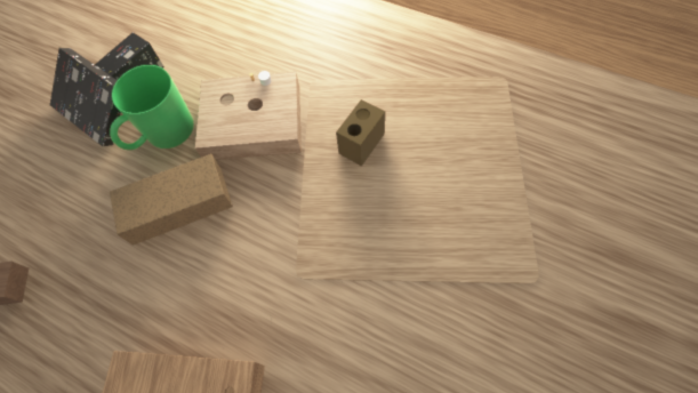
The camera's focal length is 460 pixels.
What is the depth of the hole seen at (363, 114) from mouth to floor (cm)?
0.4
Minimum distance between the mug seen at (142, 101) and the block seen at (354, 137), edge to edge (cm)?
23.3
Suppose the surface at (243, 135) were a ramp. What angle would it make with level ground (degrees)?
0
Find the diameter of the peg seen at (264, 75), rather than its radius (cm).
1.7
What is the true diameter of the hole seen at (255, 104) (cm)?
2.4
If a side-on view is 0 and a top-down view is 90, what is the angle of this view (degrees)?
66
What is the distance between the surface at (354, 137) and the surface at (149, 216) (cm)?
29.3
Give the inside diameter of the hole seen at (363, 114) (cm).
2.0
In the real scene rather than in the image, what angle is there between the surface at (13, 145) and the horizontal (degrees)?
0
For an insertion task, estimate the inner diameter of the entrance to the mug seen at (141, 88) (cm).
8.1
